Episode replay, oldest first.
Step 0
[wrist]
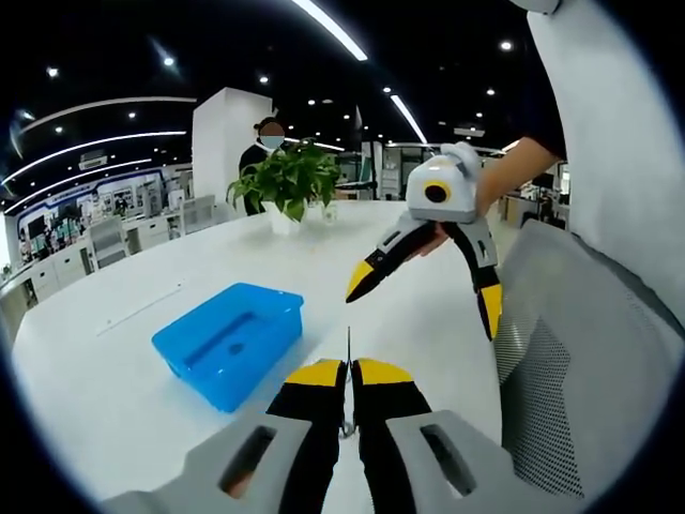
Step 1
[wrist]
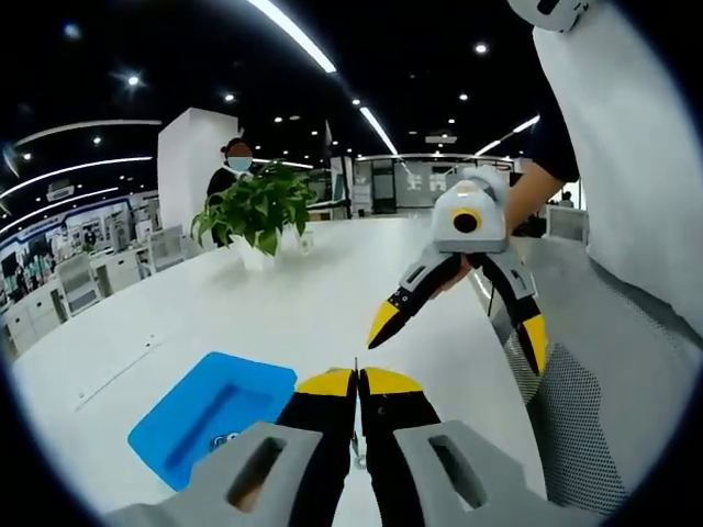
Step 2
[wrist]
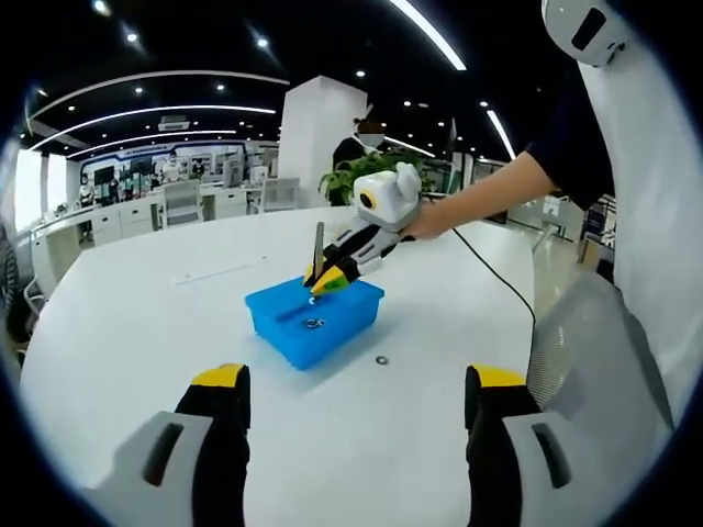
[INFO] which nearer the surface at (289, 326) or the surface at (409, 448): surface at (409, 448)
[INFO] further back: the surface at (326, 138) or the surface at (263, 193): surface at (326, 138)
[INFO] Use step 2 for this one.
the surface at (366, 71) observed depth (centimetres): 271.4
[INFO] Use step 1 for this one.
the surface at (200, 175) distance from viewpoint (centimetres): 250.9
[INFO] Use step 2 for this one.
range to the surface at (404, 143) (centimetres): 499.7
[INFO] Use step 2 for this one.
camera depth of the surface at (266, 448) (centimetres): 14.4
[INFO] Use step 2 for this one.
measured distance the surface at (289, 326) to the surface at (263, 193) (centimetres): 247.6
